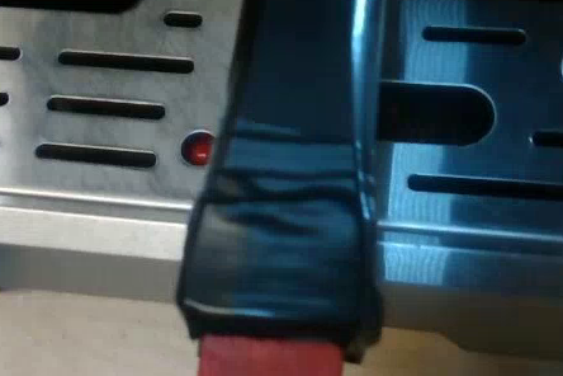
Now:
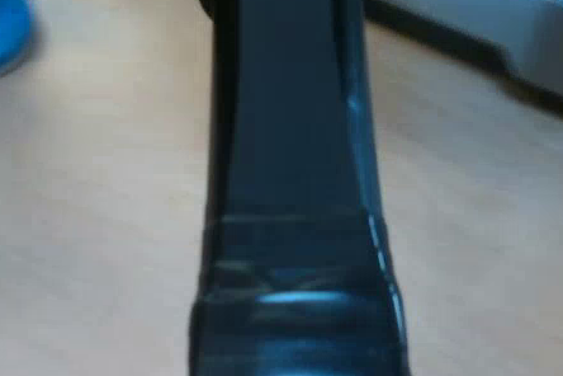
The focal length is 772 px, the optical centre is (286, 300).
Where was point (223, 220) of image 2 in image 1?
moved
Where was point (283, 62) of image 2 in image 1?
moved
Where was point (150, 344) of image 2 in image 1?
out of view
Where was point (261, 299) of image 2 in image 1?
moved
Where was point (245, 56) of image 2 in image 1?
moved
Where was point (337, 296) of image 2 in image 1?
moved
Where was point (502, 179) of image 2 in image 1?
out of view
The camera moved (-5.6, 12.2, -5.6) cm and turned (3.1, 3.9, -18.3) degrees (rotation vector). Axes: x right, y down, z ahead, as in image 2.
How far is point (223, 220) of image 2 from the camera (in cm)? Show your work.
In image 1: it moved, so can't triangulate
Depth by eye ≈ 9.6 cm
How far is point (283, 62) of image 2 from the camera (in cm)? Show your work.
In image 1: it moved, so can't triangulate
Depth by eye ≈ 10.3 cm
